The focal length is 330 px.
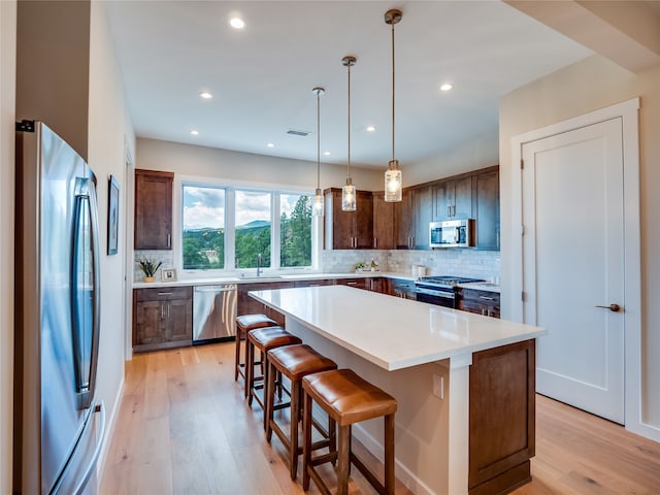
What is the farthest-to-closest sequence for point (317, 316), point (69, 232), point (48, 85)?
point (317, 316) > point (48, 85) > point (69, 232)

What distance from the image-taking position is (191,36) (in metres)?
2.41

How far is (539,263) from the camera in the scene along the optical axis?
10.0 ft

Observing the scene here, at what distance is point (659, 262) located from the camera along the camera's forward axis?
2311 mm

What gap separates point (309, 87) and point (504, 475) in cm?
329

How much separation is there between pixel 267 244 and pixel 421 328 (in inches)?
160

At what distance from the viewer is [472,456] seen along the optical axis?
167 centimetres

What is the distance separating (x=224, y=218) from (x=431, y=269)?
3478 mm

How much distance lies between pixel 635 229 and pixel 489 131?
2.46m

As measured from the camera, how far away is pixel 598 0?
1.87 metres

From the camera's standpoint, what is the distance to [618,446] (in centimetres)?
226

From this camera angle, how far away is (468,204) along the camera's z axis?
4.51 metres

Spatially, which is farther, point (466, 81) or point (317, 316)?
point (466, 81)

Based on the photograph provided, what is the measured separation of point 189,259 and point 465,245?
13.0ft

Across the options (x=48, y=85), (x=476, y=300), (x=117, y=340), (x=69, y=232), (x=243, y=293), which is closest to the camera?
(x=69, y=232)

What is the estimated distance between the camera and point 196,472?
79.0 inches

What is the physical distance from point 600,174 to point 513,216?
759 mm

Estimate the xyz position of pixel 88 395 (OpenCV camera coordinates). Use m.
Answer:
(-0.93, 0.57, 1.28)

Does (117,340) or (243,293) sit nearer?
(117,340)

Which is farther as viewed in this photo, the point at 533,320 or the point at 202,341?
the point at 202,341

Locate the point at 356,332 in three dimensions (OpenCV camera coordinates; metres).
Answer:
(0.14, 0.46, 1.81)

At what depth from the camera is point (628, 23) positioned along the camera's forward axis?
2.01m

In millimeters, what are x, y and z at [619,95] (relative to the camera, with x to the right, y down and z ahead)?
(2177, -1145, 2506)
